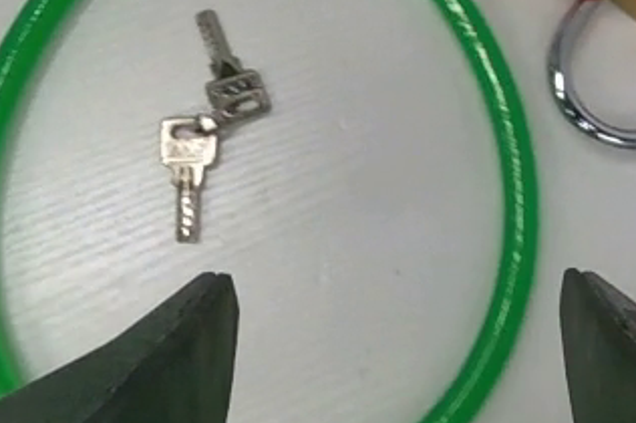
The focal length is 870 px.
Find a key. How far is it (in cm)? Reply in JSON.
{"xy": [184, 131], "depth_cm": 28.2}
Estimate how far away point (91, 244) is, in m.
0.27
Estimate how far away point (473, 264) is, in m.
0.28
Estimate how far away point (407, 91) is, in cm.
29.2
